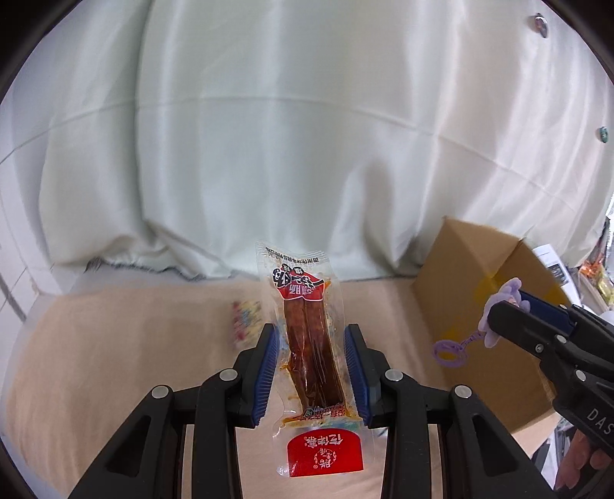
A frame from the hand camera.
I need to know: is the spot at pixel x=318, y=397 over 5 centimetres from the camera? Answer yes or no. yes
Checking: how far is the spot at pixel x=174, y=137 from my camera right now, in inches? ~8.4 inches
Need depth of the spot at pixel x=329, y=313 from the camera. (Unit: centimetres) ~12.8 centimetres
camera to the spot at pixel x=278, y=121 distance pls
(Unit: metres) ~0.272 metres
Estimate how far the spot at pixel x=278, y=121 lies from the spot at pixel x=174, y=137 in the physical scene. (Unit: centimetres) ~13.9 centimetres
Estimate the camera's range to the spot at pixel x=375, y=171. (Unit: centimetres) ~29.4 centimetres
